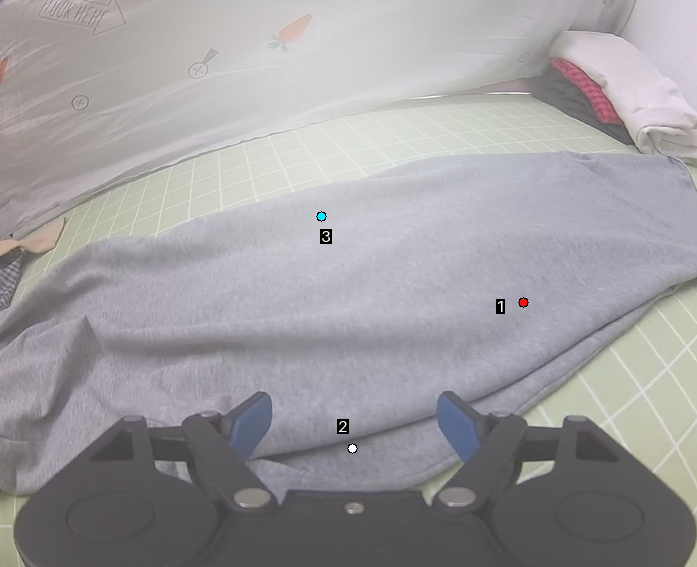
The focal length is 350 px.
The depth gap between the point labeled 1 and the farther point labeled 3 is 0.076 metres.
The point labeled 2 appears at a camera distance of 0.162 metres.
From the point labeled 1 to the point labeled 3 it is 0.171 metres.
